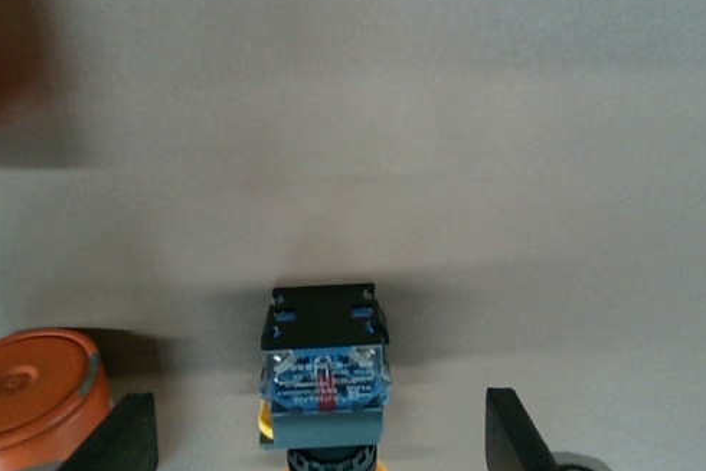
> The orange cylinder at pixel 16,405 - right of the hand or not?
No
